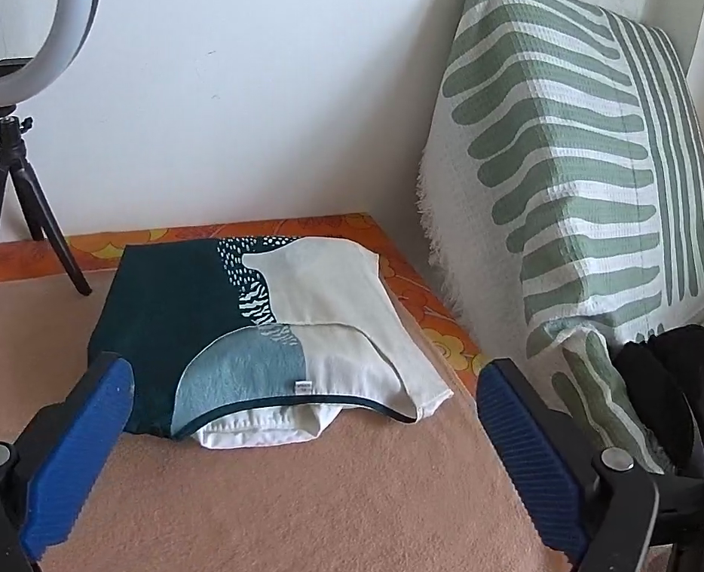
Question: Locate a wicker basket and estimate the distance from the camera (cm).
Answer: I can't tell, because I don't see any wicker basket.

Question: Along the viewing direction, how far away is the tan blanket seen at (299, 527), in cm? Round it. Tell me briefly.
Answer: Roughly 32 cm.

Question: Give a pixel on a small tripod, and its distance along the optical axis in cm.
Answer: (7, 145), 34 cm

